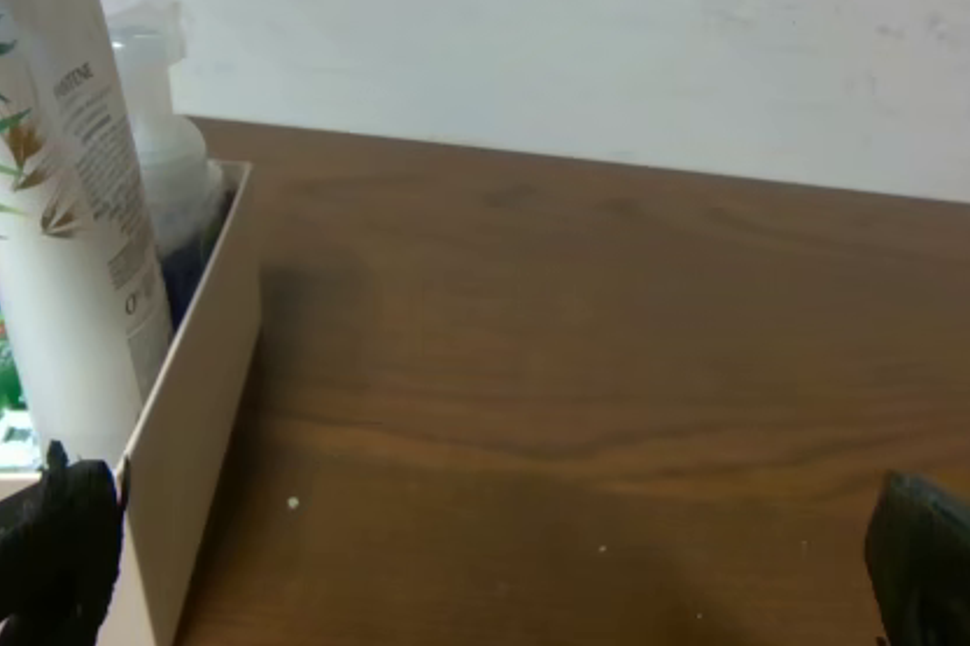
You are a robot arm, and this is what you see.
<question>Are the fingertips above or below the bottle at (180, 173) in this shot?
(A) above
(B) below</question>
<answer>(B)</answer>
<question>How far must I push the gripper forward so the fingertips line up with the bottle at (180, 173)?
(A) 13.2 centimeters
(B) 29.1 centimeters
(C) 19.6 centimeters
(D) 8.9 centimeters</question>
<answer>(C)</answer>
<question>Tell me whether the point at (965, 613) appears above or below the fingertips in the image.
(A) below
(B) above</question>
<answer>(A)</answer>
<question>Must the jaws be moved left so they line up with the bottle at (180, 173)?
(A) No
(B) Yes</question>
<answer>(B)</answer>
